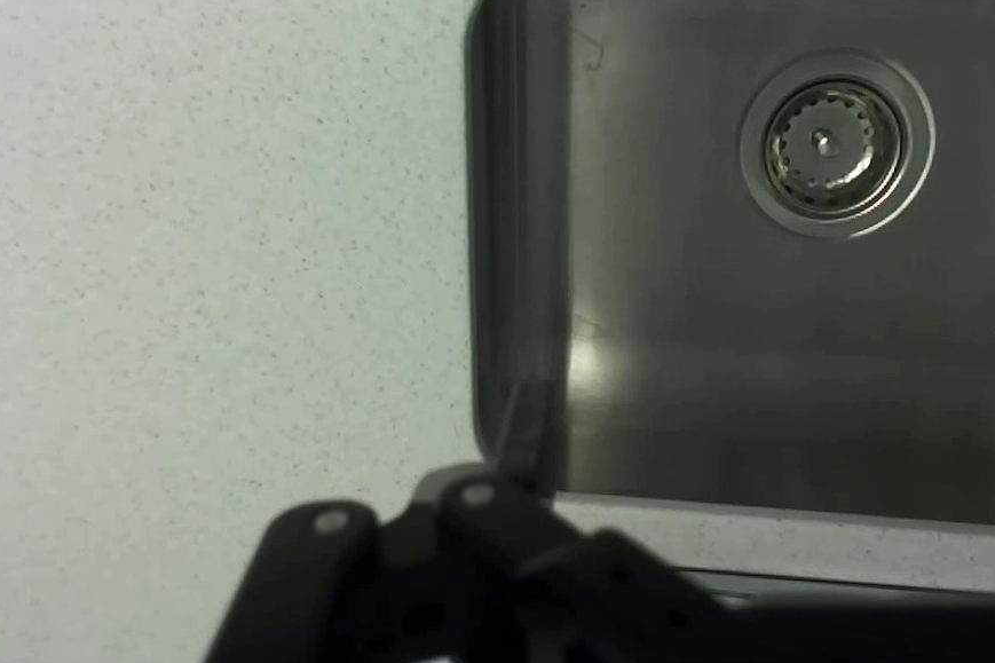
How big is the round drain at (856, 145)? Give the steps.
Physical span ≈ 11.8 cm
Opposite edges: (740, 145), (932, 145)
Span in the image = 932 − 740 = 192 px
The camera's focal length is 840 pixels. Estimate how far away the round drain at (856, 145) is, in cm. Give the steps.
Depth = focal length × physical span ÷ span in the image = 840 × 11.8 ÷ 192 = 51.6 cm
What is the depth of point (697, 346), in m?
0.569
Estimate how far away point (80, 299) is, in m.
0.416
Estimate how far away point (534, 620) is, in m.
0.095
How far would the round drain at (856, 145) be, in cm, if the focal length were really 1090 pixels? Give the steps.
Depth = focal length × physical span ÷ span in the image = 1090 × 11.8 ÷ 192 = 67.0 cm
